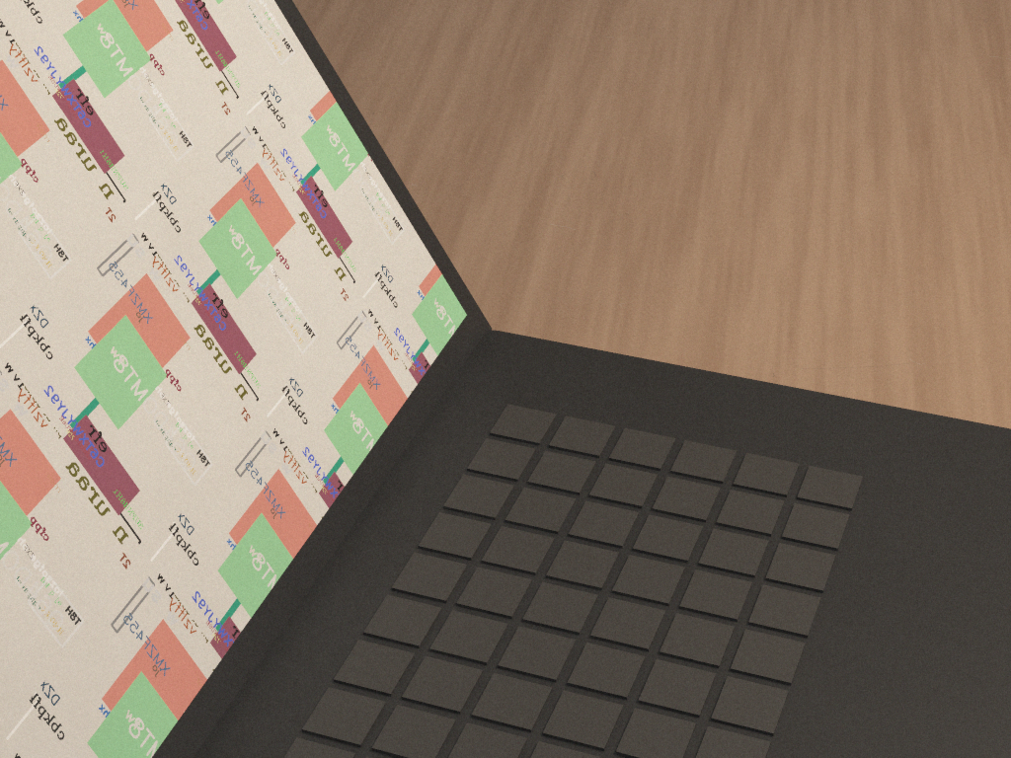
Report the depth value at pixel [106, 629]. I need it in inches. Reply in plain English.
Around 17.8 in.

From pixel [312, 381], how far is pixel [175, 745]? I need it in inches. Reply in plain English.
roughly 4.8 in

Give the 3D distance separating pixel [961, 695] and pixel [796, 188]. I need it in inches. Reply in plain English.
approx 11.4 in

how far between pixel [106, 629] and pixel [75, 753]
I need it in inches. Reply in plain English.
Around 1.3 in.

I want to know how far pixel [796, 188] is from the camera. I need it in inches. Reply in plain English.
Estimated at 28.5 in.

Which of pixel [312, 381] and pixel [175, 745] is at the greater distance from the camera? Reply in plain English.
That's pixel [312, 381].

